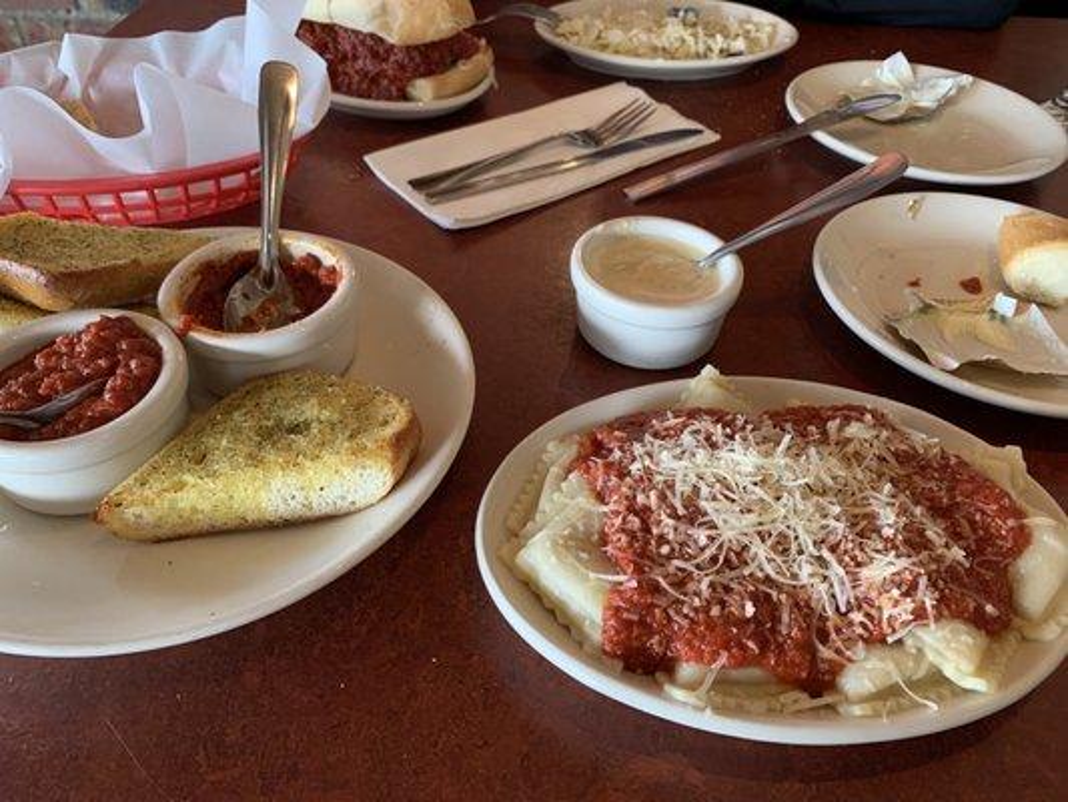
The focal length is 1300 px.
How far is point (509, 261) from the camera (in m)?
0.655
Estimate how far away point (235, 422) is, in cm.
52.1
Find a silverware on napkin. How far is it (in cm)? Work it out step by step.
Pixel: (558, 165)
Edges: (427, 199), (702, 129)
Size in pixels = sqrt((702 - 427)**2 + (199 - 129)**2) = 284 px
Actual size ~ 15.0 cm
Depth = focal length * actual size / size in pixels = 1300 * 15.0 / 284 = 68.7 cm
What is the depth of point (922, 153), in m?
0.750
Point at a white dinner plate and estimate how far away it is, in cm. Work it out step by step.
Pixel: (940, 265)
Edges: (846, 209), (1066, 412)
Size in pixels = sqrt((1066 - 846)**2 + (412 - 209)**2) = 299 px
Actual size ~ 14.8 cm
Depth = focal length * actual size / size in pixels = 1300 * 14.8 / 299 = 64.3 cm
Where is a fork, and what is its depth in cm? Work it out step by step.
Pixel: (570, 137)
Edges: (411, 187), (656, 109)
Size in pixels = sqrt((656 - 411)**2 + (187 - 109)**2) = 257 px
Actual size ~ 14.8 cm
Depth = focal length * actual size / size in pixels = 1300 * 14.8 / 257 = 74.9 cm
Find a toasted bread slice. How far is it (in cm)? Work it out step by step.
Pixel: (269, 462)
Edges: (97, 514), (413, 414)
Size in pixels = sqrt((413 - 97)**2 + (514 - 414)**2) = 331 px
Actual size ~ 12.8 cm
Depth = focal length * actual size / size in pixels = 1300 * 12.8 / 331 = 50.3 cm
